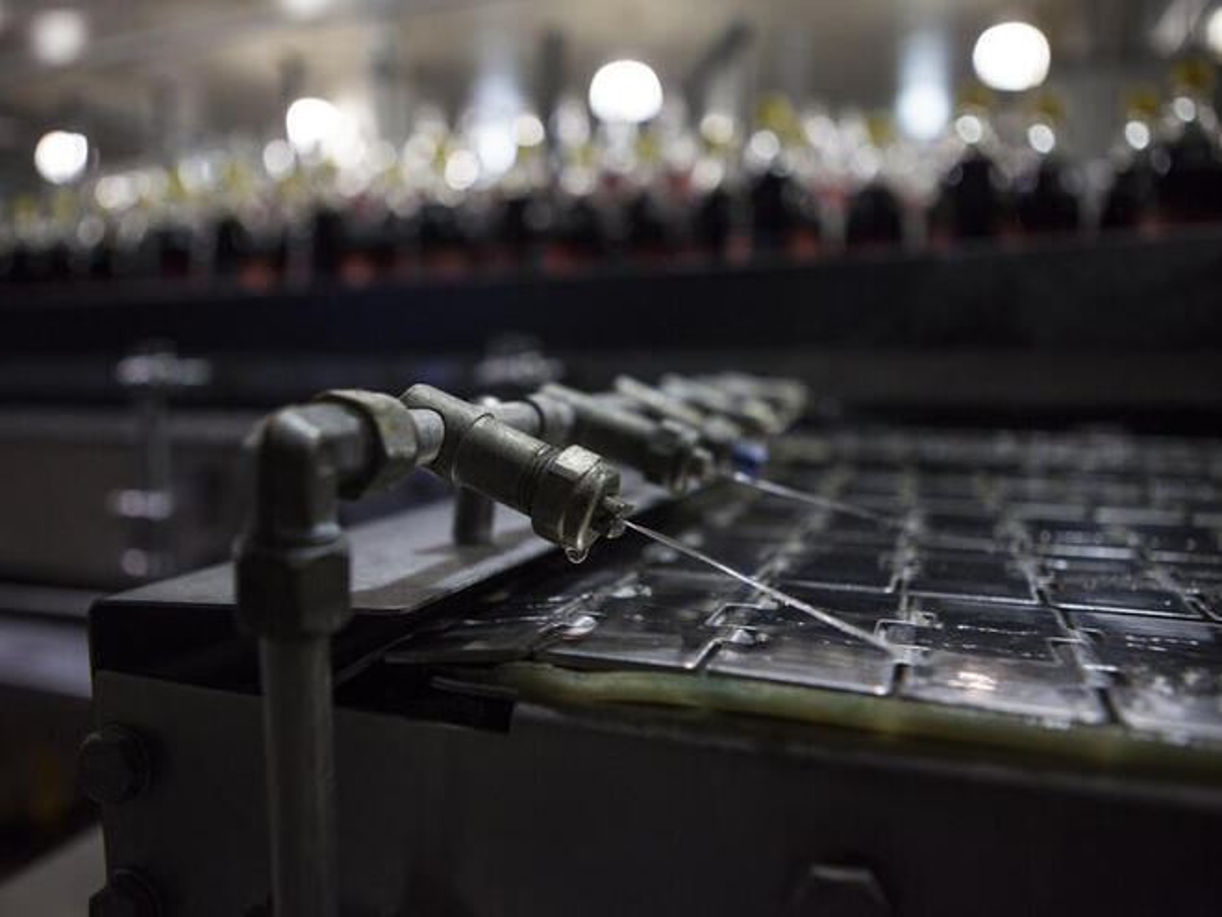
In reality, the dark bottle at pixel x=1132, y=167 is 0.06 m wide.
Relative to the camera, the dark bottle at pixel x=1132, y=167 sits at a depth of 1.96 m.
Based on the photo, the length of the dark bottle at pixel x=1132, y=167 is estimated at 0.22 m.
